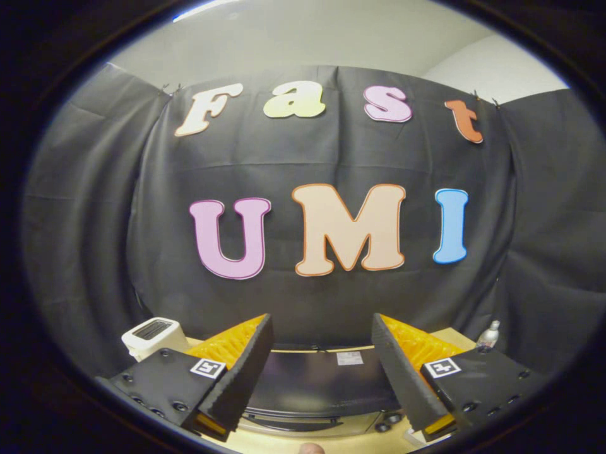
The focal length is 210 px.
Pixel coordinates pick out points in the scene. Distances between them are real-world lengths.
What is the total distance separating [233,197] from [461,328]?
1.123m

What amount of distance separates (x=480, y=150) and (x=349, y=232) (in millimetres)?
782

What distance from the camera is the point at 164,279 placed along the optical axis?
654 millimetres

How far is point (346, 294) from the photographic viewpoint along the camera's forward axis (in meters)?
0.618

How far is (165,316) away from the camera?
0.655 metres

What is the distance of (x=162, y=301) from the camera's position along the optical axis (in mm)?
655

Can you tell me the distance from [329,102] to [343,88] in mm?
119

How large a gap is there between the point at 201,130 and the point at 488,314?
162.3cm

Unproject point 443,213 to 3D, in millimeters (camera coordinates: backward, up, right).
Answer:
(-613, 62, 495)

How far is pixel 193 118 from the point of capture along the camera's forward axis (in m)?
0.678

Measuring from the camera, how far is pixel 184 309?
651 millimetres

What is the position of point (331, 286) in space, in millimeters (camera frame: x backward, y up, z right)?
(-620, -215, 87)

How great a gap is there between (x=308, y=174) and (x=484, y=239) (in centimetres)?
74.8

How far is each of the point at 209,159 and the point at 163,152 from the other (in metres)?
0.268

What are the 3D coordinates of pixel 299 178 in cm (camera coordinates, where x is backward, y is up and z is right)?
(-62.4, 17.1, -1.3)

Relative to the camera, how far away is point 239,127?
0.659 metres

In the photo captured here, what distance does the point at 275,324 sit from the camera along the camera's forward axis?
0.629 metres

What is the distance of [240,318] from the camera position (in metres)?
0.638
